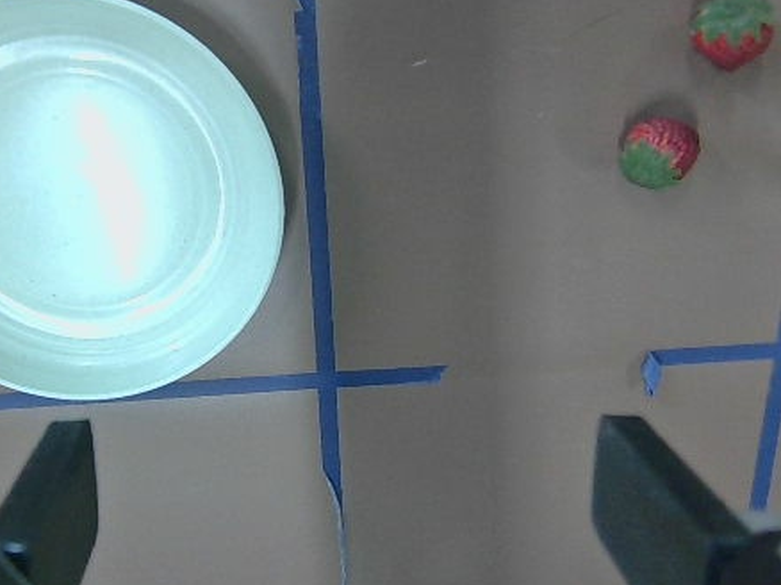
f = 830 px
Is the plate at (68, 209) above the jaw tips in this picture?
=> Yes.
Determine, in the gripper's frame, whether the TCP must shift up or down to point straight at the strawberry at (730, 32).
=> Up.
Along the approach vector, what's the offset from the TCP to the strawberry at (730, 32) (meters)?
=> 0.213 m.
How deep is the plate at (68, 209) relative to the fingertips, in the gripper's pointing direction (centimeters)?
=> 24.2 cm.
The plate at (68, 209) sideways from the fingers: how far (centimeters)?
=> Left 11.9 cm.
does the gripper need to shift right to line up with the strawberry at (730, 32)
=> Yes.
